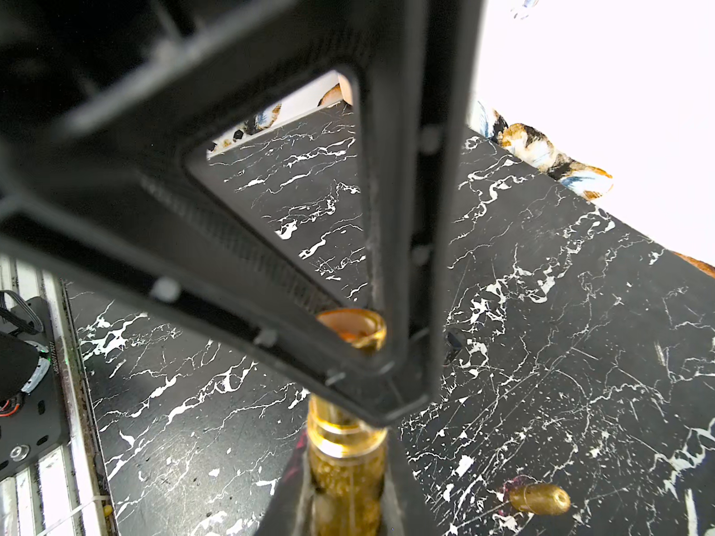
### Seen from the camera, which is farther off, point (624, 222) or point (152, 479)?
Point (624, 222)

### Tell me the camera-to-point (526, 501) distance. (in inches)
9.7 inches

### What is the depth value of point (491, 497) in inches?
10.8 inches

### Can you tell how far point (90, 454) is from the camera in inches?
11.6 inches

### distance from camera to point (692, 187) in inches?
15.6 inches

